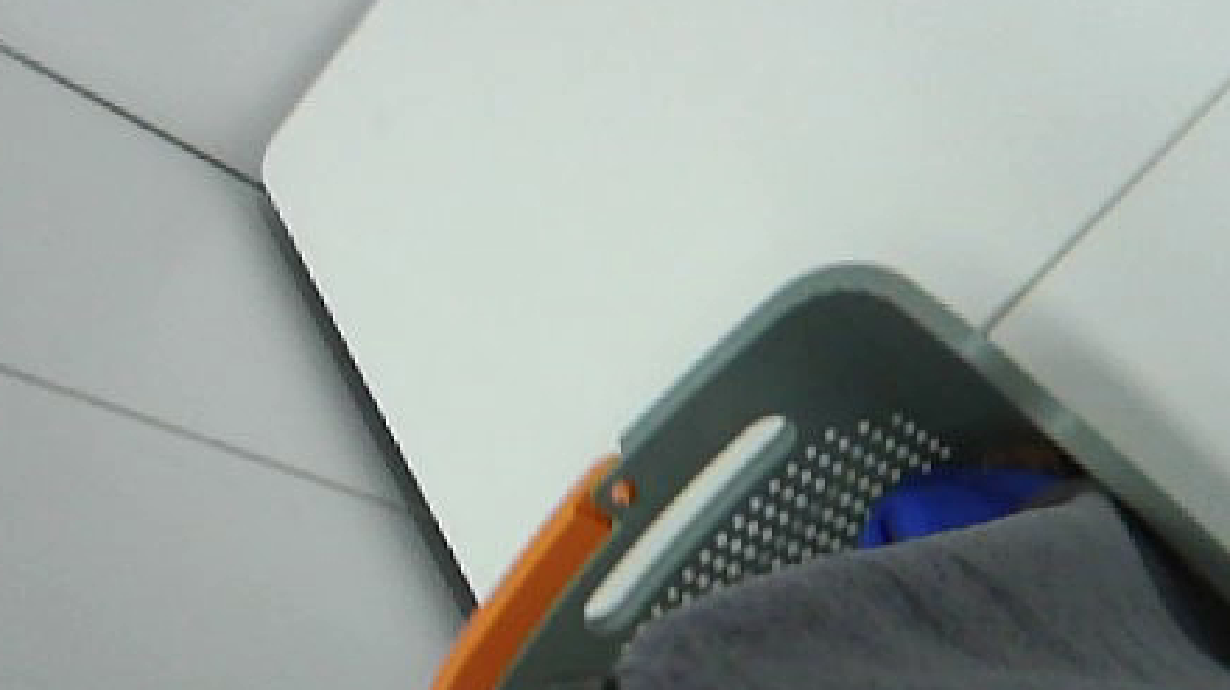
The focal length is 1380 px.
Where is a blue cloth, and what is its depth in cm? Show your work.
Pixel: (954, 495)
Opposite edges: (867, 517), (1050, 474)
Size in the image = √((1050 - 867)² + (517 - 474)²) = 188 px
Actual size ≈ 7.1 cm
Depth = focal length · actual size / size in the image = 1380 · 7.1 / 188 = 52.1 cm
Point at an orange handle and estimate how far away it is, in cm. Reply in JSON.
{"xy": [568, 537], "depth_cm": 53.4}
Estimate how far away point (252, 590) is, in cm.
71.6
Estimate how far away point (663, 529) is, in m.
0.558
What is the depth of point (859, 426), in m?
0.533
